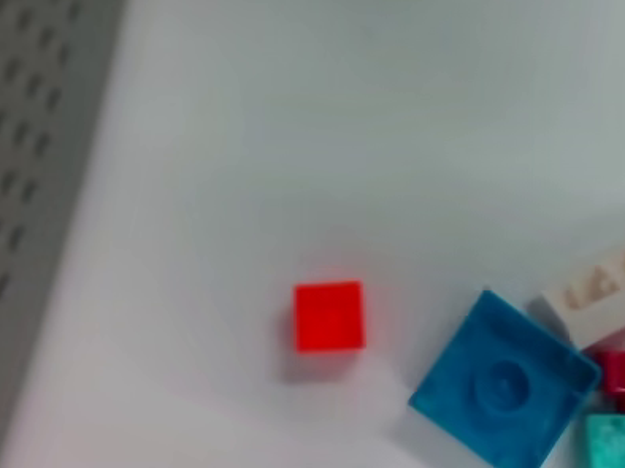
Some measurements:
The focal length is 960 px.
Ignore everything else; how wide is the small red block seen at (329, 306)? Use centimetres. about 1.6 centimetres
